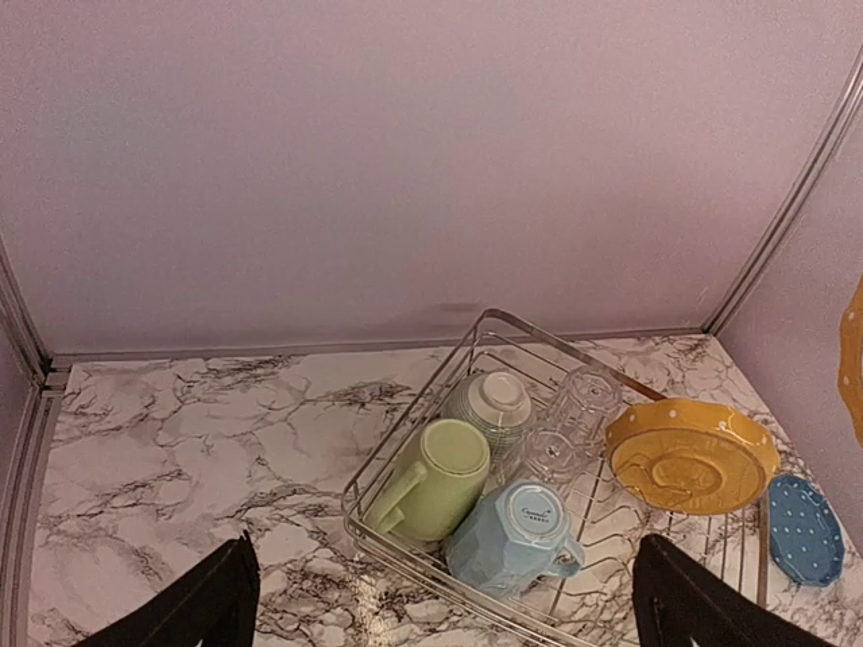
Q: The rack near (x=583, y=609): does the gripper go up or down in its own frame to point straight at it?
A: You'd move down.
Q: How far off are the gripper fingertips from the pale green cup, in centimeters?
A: Estimated at 26.0 centimeters.
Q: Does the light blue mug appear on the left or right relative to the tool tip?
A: For the light blue mug, it's right.
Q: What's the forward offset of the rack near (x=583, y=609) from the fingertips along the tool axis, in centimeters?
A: 17.3 centimeters ahead.
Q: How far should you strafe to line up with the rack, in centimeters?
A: Looks like 14.4 centimeters right.
